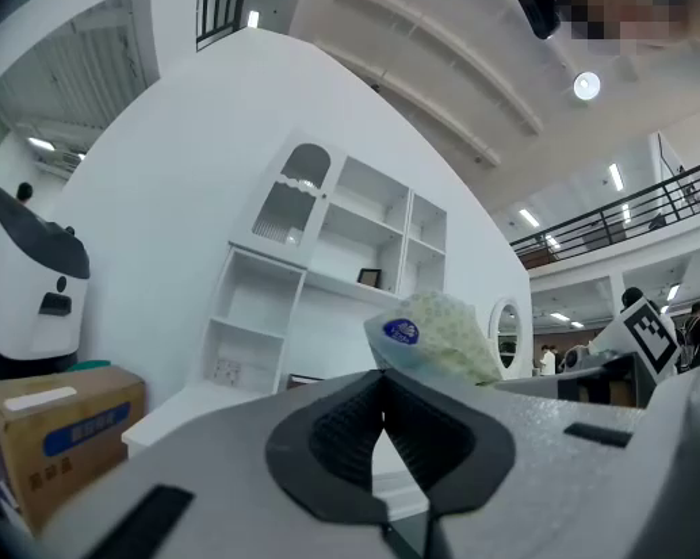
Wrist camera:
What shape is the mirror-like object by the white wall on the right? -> It is a tall oval with a white frame.
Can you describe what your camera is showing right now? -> My gripper is in front of a light, patterned plastic package, with a white shelving unit against a white wall, a cardboard box on the left and a railed upper level on the right.
Checking: how far is the spot at pixel <484, 261> from my camera right now? [cm] -> 149.9
When you look at this picture and think about how far things are from the camera, which would you say is nearer, the pack at <438, 336> or the spot at pixel <429, 236>? -> pack at <438, 336>
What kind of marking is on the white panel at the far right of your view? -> A black-and-white square marker pattern
What distance is the spot at pixel <492, 286> from the camera at? [cm] -> 148.1
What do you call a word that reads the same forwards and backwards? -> A palindrome
